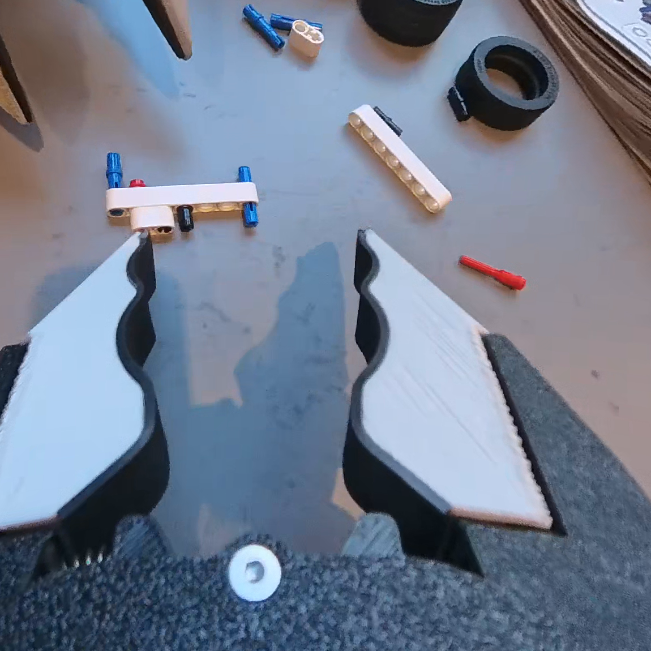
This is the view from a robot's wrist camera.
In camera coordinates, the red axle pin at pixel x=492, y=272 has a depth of 0.191 m.
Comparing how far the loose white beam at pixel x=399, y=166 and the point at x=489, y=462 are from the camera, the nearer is the point at x=489, y=462.
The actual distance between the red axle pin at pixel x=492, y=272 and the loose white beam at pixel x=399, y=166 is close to 0.056 m.
